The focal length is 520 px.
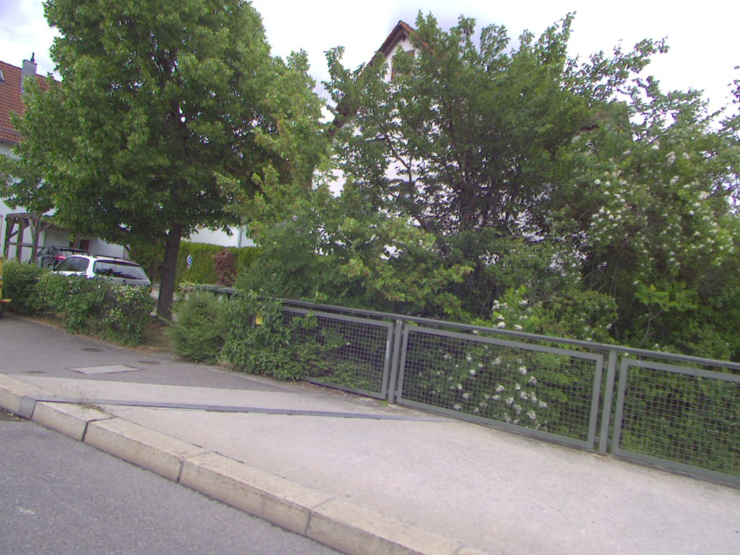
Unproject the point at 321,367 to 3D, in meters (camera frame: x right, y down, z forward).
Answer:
(-0.65, 1.16, 6.97)

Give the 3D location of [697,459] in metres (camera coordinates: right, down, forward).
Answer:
(5.32, 2.84, 8.21)

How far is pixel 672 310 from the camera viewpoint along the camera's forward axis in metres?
7.59

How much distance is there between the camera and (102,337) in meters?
9.67

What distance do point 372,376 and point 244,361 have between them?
1.92m

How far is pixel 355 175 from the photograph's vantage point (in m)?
7.94

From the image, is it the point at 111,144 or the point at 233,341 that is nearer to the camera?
the point at 233,341

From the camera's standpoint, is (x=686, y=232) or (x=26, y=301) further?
(x=26, y=301)

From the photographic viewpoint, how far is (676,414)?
8.62 metres

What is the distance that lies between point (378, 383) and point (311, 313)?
1.29 m

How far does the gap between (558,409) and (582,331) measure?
1.25m

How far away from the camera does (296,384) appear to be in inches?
283

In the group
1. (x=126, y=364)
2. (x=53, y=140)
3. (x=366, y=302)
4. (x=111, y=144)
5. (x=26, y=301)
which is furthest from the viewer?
(x=26, y=301)

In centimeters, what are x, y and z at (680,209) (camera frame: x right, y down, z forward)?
(458, -97, 765)

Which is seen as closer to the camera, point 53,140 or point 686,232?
point 686,232

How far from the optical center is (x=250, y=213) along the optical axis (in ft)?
28.9

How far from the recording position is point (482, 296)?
9593 mm

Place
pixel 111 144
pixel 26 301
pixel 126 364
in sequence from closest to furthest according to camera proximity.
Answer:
pixel 126 364 < pixel 111 144 < pixel 26 301

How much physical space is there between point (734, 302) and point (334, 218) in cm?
640

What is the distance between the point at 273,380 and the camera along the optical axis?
7338mm

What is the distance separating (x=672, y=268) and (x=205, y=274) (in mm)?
19753

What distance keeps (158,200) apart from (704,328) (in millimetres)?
9283

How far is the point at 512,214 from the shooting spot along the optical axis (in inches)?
357
